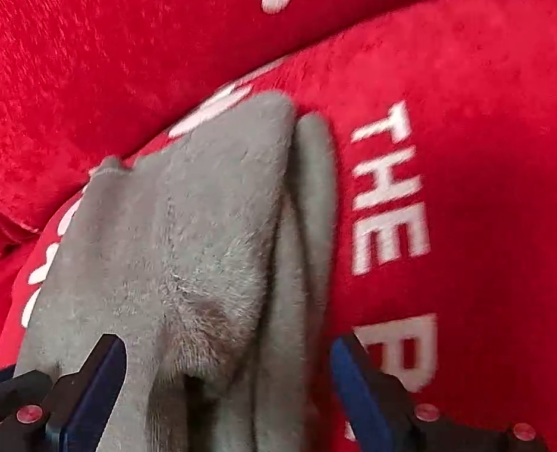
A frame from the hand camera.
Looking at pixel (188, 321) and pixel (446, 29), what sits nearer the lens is pixel (188, 321).
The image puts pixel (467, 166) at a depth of 16 cm.
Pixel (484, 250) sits 13 cm from the camera.
